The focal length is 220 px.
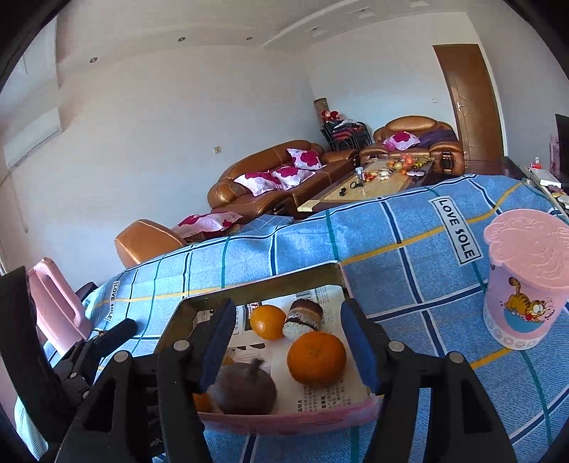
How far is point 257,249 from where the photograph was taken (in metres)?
0.296

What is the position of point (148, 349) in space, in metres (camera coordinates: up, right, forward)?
(-0.152, -0.202, 0.245)

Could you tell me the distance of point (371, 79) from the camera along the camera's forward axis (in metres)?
2.869

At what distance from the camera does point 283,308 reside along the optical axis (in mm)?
240

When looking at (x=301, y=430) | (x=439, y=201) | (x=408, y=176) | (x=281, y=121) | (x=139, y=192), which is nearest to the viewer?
(x=301, y=430)

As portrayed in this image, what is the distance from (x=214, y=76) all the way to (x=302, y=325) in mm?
3364

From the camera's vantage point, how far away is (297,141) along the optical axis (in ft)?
10.395

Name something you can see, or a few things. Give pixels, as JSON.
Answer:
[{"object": "purple fruit", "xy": [245, 390]}, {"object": "cartoon cat", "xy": [521, 304]}]

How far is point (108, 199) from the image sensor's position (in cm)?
165.7

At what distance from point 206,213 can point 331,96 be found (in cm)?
328.7

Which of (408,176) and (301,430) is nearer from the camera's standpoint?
(301,430)

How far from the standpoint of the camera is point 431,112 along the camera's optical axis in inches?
101.13

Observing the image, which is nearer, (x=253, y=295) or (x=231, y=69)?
(x=253, y=295)

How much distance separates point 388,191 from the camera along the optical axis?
1.272 metres

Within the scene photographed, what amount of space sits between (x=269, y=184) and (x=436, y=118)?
122.52 inches

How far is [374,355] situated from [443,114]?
4162 millimetres

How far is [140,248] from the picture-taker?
1.005m

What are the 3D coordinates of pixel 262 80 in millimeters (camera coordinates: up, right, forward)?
(2693, -390, 2826)
